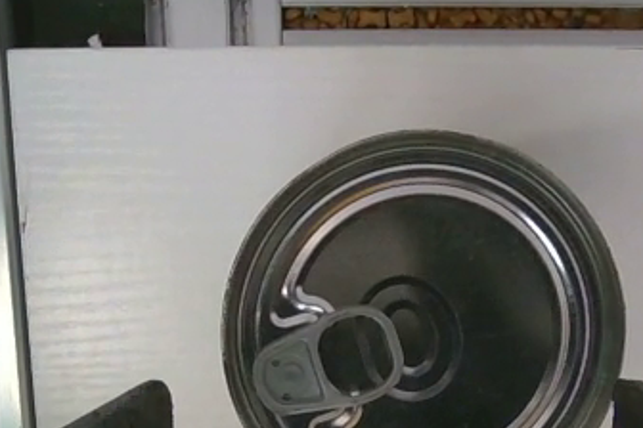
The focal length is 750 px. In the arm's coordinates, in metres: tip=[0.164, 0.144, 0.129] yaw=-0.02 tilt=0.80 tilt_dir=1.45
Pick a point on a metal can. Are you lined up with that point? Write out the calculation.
Metal can: at (423, 320)
Going straight down, the gripper lands at: (386, 391)
Error right in the picture: about 0.009 m
Error up in the picture: about 0.015 m
Picture right, in the arm's axes = (cos(yaw), sin(yaw)) = (cos(-0.02), sin(-0.02)) = (1.000, -0.020)
Picture up, in the arm's axes = (-sin(yaw), cos(yaw)) = (0.020, 1.000)
Move = error right * picture right + error up * picture up = 0.009 * (1.000, -0.020) + 0.015 * (0.020, 1.000) = (0.009, 0.015) m
Goal = tip + move = (0.164, 0.144) + (0.009, 0.015) = (0.173, 0.159) m
Distance to move = sqrt(0.009^2 + 0.015^2) = 0.017 m
Lined up (within 0.02 m)? 0.017 < 0.02, so yes
